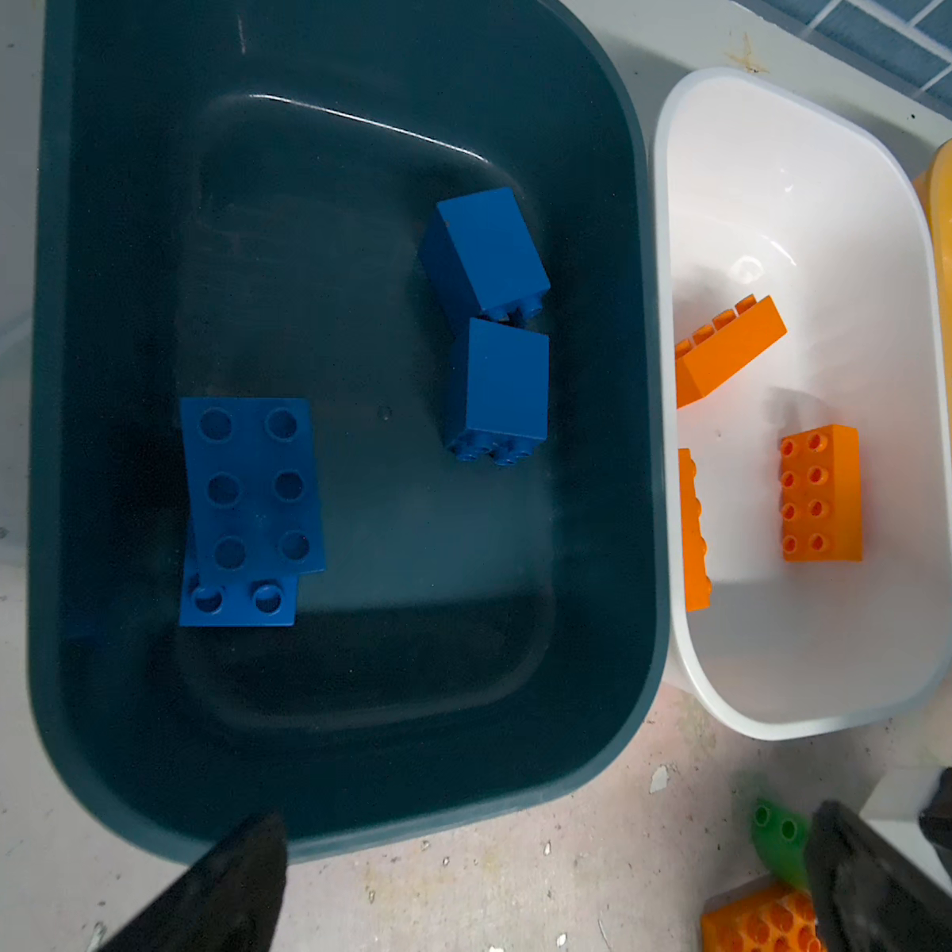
To set a block down between the small blue lego seen at (481, 262) and the small blue block seen at (249, 441) in the image, which side of the small blue lego seen at (481, 262) should it go on, left or right?
Left
Using clock directions with 12 straight ahead, is the dark teal tub seen at (259, 136) nearer 9 o'clock or 3 o'clock for someone in front of the camera facing it?
3 o'clock
When packing items in order from the camera's right side to its left side, would the gripper be packed before the small blue block seen at (249, 441)?
Yes
